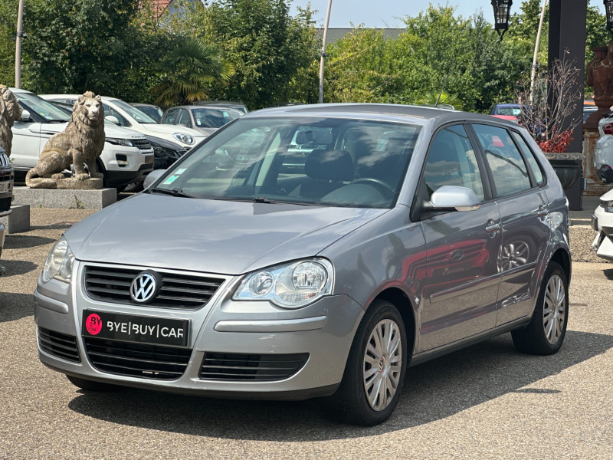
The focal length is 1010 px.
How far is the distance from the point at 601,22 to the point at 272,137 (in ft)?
196

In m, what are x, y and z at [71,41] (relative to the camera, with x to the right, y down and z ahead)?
(-7.19, -5.76, 31.02)

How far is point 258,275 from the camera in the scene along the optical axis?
461cm

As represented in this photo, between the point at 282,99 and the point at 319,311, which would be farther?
the point at 282,99

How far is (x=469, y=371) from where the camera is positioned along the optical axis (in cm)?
655

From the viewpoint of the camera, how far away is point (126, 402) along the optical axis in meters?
5.43

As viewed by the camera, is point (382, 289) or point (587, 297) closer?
point (382, 289)

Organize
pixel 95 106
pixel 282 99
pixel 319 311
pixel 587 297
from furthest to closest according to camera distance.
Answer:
pixel 282 99 → pixel 95 106 → pixel 587 297 → pixel 319 311

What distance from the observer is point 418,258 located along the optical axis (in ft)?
17.5

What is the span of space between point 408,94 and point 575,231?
46828 mm

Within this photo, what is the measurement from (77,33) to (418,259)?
89.1 feet

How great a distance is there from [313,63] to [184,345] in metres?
45.1

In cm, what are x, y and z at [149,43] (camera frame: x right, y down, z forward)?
(-517, -613, 3328)

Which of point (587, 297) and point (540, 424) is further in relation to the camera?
point (587, 297)

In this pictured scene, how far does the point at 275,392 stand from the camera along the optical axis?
470cm

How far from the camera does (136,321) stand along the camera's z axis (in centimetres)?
464

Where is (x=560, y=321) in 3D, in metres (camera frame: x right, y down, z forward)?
(1.81, 0.65, 7.21)

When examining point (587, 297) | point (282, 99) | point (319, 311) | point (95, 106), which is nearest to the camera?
point (319, 311)

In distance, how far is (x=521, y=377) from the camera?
21.0ft

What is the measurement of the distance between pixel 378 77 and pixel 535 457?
5353 cm

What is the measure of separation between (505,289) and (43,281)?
9.39ft

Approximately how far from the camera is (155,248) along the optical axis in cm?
479

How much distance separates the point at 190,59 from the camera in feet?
112
